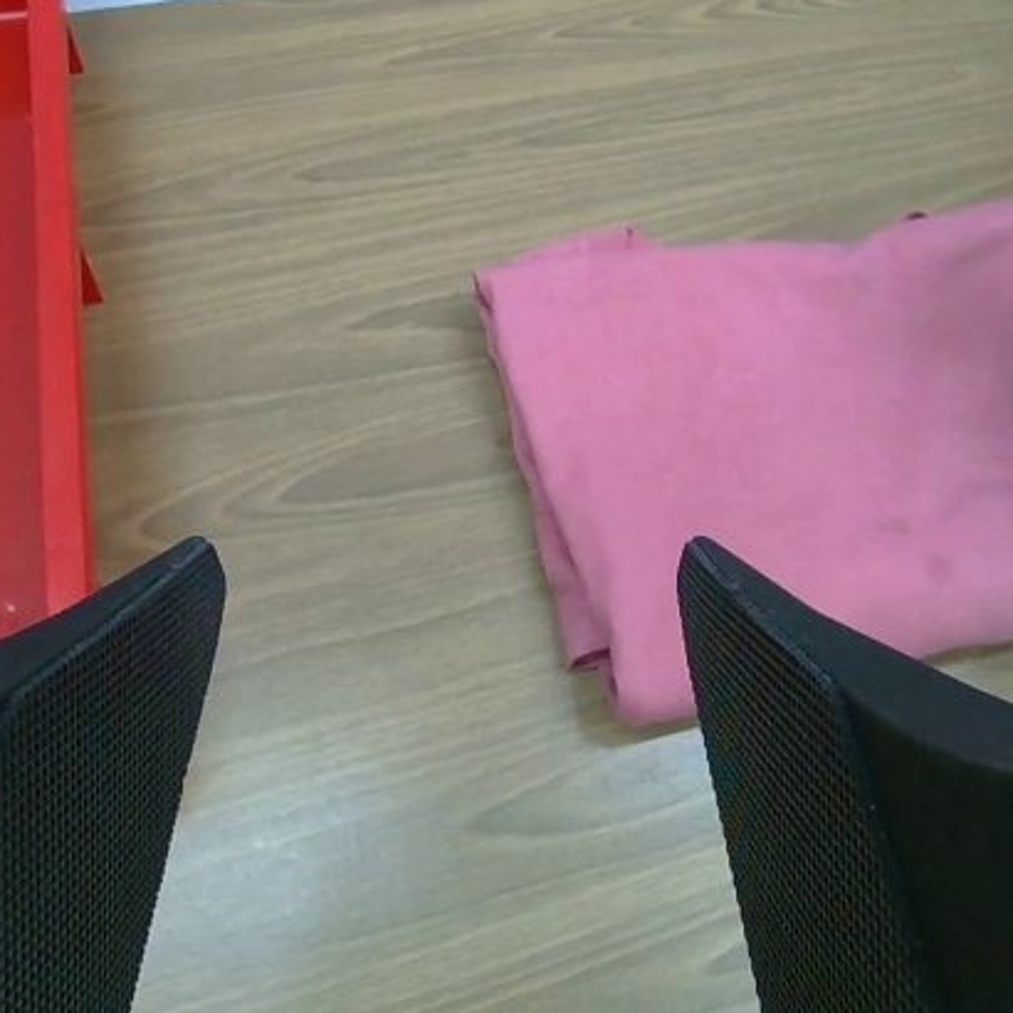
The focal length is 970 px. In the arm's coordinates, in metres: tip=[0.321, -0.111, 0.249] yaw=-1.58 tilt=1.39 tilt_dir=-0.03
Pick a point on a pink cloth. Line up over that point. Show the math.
Pink cloth: at (883, 416)
Spot straight below the gripper: (417, 806)
Error right in the picture ≈ 0.207 m
Error up in the picture ≈ 0.169 m
Picture right, in the arm's axes = (cos(yaw), sin(yaw)) = (cos(-1.58), sin(-1.58)) = (-0.009, -1.000)
Picture up, in the arm's axes = (-sin(yaw), cos(yaw)) = (1.000, -0.009)
Move = error right × picture right + error up × picture up = 0.207 × (-0.009, -1.000) + 0.169 × (1.000, -0.009) = (0.167, -0.209) m
Goal = tip + move = (0.321, -0.111) + (0.167, -0.209) = (0.488, -0.320) m
Distance to move = √(0.167² + (-0.209)²) = 0.268 m
Lined up before moving (within 0.02 m)? 0.268 ≥ 0.02, so no
